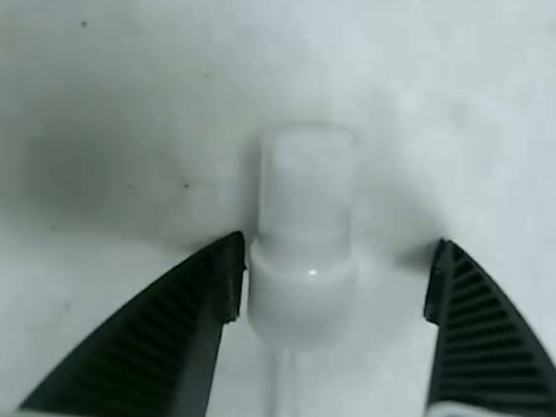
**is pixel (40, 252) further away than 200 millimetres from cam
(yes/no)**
no

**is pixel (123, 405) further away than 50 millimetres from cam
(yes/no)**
yes

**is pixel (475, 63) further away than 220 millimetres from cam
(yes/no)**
no

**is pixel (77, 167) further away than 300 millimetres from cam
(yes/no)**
no

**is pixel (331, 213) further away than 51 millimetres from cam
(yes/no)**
yes

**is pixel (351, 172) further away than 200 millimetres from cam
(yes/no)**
no

